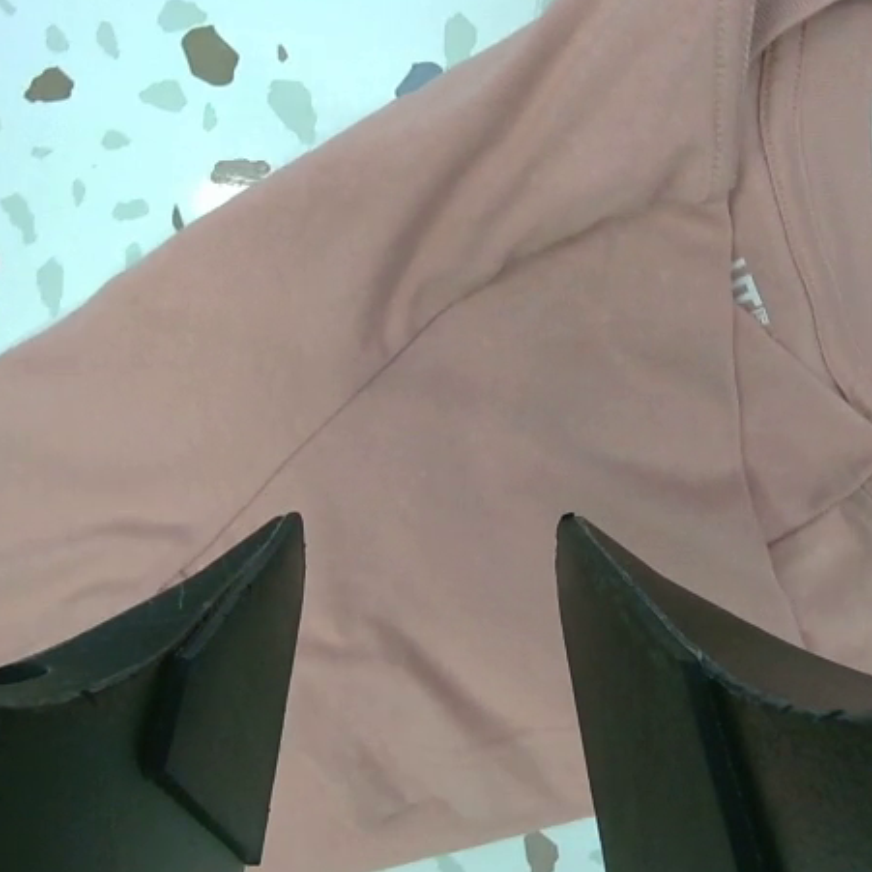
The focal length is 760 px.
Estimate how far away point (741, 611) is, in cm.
23.4
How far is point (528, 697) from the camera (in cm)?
25.6
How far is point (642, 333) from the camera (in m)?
0.23
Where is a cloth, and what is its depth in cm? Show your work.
Location: (472, 325)
Edge pixels: (307, 155), (505, 834)
Size in pixels = √((505 - 307)² + (834 - 155)²) = 707 px
Real size ≈ 23.9 cm
Depth = focal length × real size / size in pixels = 760 × 23.9 / 707 = 25.7 cm
